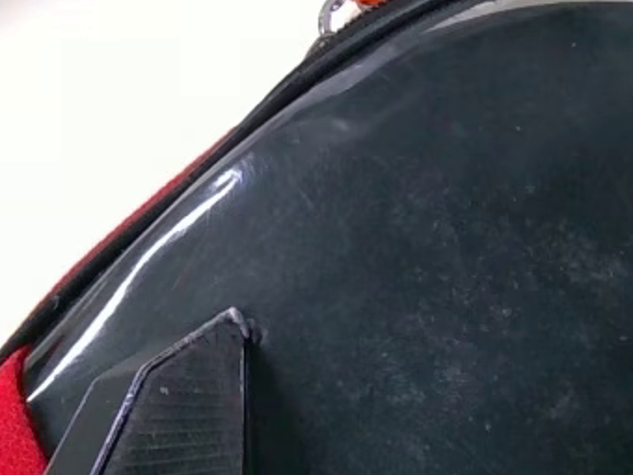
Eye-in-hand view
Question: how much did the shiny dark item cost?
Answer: can't tell from the photo

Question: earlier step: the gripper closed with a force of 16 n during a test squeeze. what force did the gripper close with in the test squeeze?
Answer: 16 n

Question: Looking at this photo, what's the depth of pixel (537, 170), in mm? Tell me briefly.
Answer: I'd estimate 110 millimeters.

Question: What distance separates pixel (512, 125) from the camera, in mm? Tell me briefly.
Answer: I'd estimate 113 millimeters.

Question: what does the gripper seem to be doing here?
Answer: it seems to be reaching toward or handling a dark, shiny item with a curved edge, though the exact task isn't clear.

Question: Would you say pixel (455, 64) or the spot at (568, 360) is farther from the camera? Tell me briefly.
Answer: Pixel (455, 64) is further away.

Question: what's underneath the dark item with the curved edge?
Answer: it looks like it's lying on a plain white surface.

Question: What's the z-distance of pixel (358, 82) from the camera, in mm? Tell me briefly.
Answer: Approximately 121 millimeters.

